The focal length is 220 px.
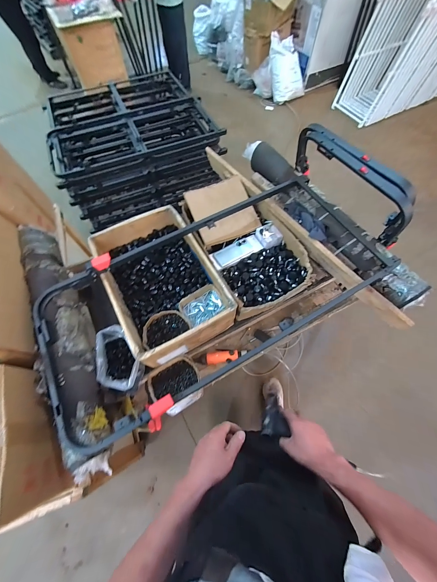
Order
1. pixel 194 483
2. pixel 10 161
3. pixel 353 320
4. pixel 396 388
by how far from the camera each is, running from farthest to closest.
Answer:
pixel 353 320 → pixel 396 388 → pixel 10 161 → pixel 194 483

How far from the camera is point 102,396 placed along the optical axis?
0.682 metres

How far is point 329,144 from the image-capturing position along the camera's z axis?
765mm

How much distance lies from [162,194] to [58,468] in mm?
1625

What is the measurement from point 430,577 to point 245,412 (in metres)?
1.063

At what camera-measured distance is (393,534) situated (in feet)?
1.182

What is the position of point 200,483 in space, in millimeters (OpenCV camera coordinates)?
(-34, 369, 428)

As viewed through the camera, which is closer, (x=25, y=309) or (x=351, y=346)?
(x=25, y=309)

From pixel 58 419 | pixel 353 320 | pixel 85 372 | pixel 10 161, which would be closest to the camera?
pixel 58 419

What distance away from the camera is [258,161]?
41.77 inches

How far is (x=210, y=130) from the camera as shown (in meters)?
1.451

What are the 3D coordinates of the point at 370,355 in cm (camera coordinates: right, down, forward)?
(102.3, 43.4, 150.0)

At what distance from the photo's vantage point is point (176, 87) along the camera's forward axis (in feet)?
5.960

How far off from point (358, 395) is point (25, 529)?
6.419 feet

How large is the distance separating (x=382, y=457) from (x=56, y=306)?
5.884ft

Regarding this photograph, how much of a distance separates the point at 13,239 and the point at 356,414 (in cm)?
197.7

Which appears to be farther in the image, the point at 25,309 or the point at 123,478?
the point at 123,478

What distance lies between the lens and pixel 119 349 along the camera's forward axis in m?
0.781

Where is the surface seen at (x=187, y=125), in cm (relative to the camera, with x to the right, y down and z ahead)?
(-24.5, -130.9, 176.4)

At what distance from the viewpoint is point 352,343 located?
1601mm

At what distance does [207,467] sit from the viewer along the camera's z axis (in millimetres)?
449

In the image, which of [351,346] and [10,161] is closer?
[10,161]

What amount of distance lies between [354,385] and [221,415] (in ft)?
3.123
